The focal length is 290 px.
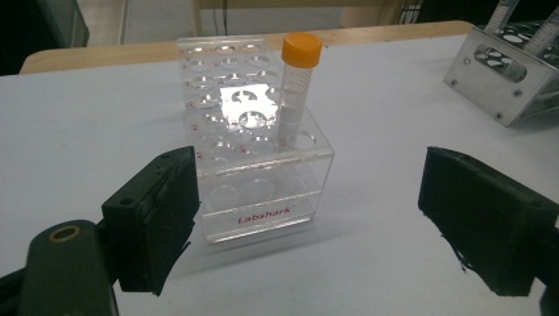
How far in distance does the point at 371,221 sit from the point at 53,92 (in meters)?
0.336

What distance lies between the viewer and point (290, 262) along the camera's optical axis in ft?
0.629

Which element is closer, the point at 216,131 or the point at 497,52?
the point at 216,131

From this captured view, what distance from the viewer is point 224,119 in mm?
182

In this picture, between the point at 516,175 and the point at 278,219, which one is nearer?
the point at 278,219

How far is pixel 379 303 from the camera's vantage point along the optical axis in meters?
0.178

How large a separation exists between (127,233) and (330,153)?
121 mm

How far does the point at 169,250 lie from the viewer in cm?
7.6

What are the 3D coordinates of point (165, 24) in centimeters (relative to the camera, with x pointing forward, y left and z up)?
(202.4, 80.9, 95.2)

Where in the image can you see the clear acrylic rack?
(264, 171)

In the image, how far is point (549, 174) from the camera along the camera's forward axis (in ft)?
0.898

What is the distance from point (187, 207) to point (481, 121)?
1.173ft

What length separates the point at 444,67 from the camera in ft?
1.348

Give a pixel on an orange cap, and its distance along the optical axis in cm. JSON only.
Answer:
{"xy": [301, 50], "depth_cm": 14.6}

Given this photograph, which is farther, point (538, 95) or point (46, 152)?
point (538, 95)

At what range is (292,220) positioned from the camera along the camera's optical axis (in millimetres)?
208

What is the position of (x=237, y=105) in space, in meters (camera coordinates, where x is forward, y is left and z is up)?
(0.193, 0.028, 0.035)

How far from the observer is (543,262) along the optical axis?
0.064 m

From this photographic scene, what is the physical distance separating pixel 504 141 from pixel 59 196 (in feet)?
1.367
